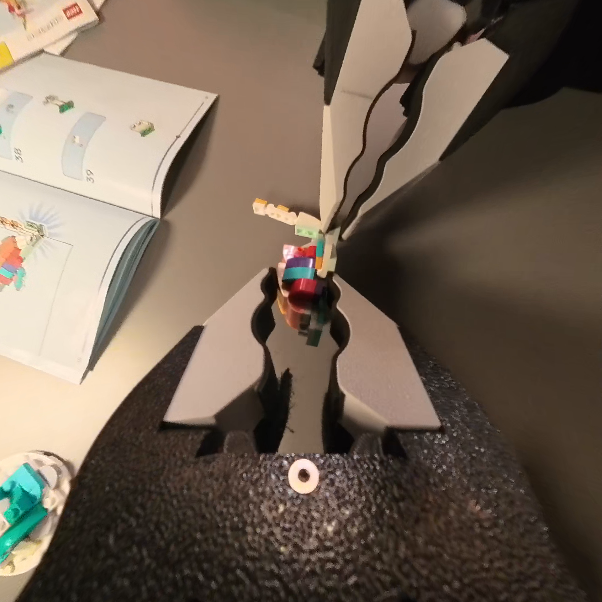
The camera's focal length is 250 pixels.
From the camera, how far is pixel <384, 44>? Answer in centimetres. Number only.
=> 10.5
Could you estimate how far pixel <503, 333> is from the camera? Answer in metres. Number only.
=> 0.168
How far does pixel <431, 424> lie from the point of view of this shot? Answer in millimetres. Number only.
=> 63
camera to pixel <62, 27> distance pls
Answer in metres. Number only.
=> 0.232
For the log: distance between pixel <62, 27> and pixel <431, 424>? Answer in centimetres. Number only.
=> 41.5
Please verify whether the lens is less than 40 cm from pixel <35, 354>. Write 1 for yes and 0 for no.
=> 1
